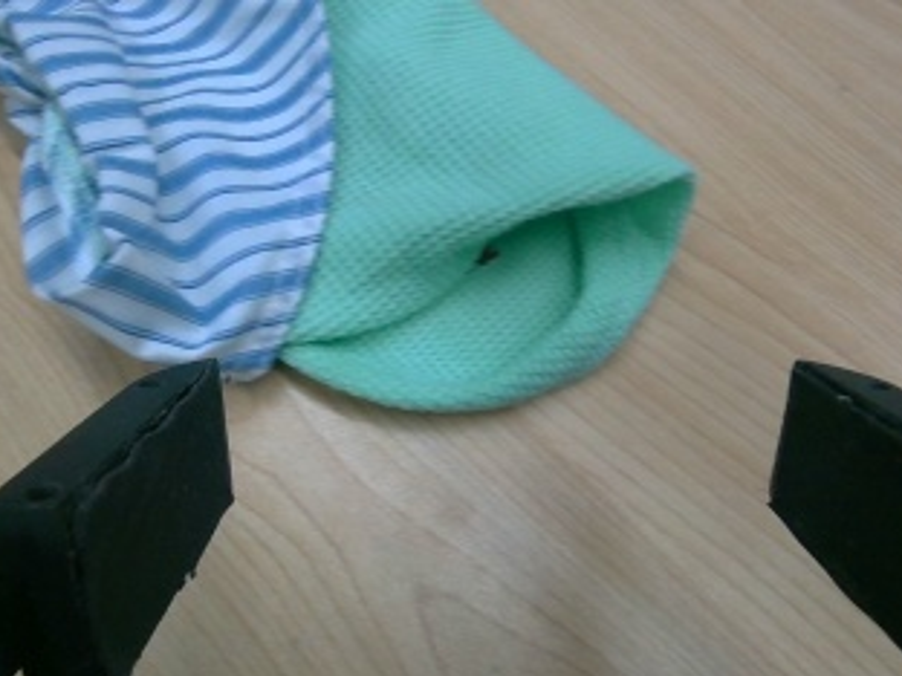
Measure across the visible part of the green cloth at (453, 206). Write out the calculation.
True span: about 8.7 cm
Opposite edges: (332, 191), (676, 235)
Apparent span = sqrt((676 - 332)^2 + (235 - 191)^2) = 347 px
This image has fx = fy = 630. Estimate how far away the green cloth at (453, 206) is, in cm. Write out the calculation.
Depth = focal length * true span / apparent span = 630 * 8.7 / 347 = 15.8 cm
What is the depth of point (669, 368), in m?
0.156
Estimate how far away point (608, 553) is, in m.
0.134
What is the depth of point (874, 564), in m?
0.075
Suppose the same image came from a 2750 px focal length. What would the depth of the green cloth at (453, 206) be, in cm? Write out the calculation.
Depth = focal length * true span / apparent span = 2750 * 8.7 / 347 = 68.9 cm
